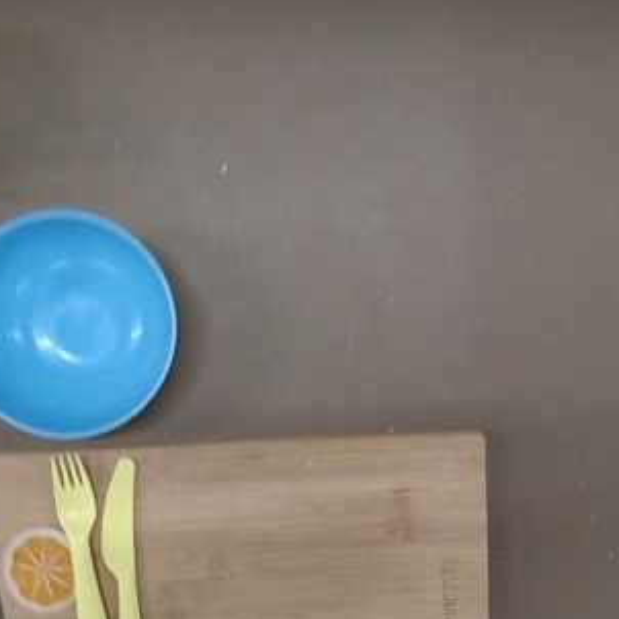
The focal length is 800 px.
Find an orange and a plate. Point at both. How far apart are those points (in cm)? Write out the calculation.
Orange: at (37, 558), depth: about 52.2 cm
Plate: at (64, 310), depth: about 51.0 cm
Gap in the image plane: about 16.3 cm
Depth gap = 52.2 - 51.0 = 1.2 cm
Total distance = sqrt(gap in the image plane^2 + depth gap^2) = sqrt(16.3^2 + 1.2^2) = 16.3 cm
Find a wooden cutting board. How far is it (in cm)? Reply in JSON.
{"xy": [316, 568], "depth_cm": 52.8}
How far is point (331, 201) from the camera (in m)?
0.519
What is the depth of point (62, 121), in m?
0.511
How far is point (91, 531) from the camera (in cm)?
51.9
